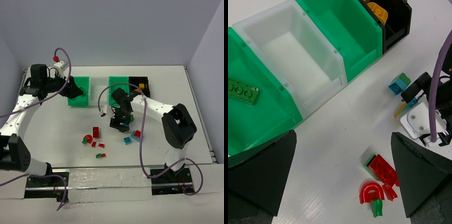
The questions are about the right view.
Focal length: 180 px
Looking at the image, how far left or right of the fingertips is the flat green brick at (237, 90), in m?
left by 0.199 metres
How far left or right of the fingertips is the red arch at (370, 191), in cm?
right by 4.8 centimetres
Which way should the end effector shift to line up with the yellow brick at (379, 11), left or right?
right
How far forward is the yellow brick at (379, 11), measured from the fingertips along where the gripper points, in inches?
~15.6 inches
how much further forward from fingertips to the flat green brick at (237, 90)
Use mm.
~155 millimetres
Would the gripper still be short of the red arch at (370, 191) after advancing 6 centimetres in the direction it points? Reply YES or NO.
NO
